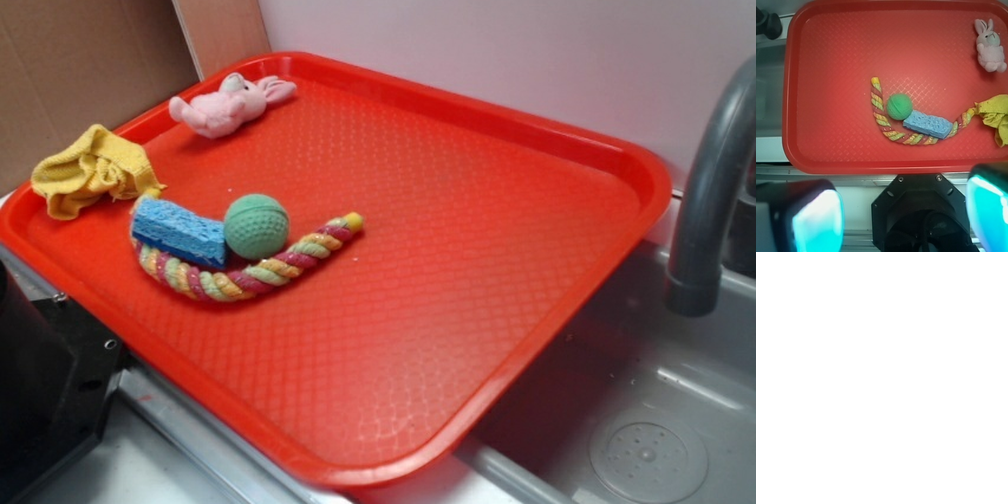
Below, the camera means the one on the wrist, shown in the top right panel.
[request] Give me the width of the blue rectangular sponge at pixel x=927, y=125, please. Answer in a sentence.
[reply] To fit around the blue rectangular sponge at pixel x=927, y=125, the fingers should spread 0.030 m.
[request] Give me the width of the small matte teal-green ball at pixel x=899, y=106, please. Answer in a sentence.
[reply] To fit around the small matte teal-green ball at pixel x=899, y=106, the fingers should spread 0.040 m.
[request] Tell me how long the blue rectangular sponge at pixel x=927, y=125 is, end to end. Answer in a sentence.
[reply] A ruler laid along the blue rectangular sponge at pixel x=927, y=125 would read about 0.069 m.
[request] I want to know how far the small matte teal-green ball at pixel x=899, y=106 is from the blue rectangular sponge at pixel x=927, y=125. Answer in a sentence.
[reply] The vector from the small matte teal-green ball at pixel x=899, y=106 to the blue rectangular sponge at pixel x=927, y=125 has a length of 0.051 m.
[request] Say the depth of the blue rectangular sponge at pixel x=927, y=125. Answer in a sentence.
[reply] The camera sees the blue rectangular sponge at pixel x=927, y=125 at a depth of 0.263 m.
